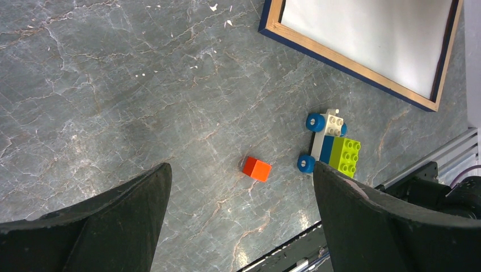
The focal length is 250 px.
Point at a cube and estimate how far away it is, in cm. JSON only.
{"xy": [257, 169], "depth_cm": 31.9}
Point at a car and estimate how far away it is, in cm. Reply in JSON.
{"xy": [332, 148], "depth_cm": 34.4}
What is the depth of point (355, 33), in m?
0.400
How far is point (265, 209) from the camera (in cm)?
36.1
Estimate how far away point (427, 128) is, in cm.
53.3
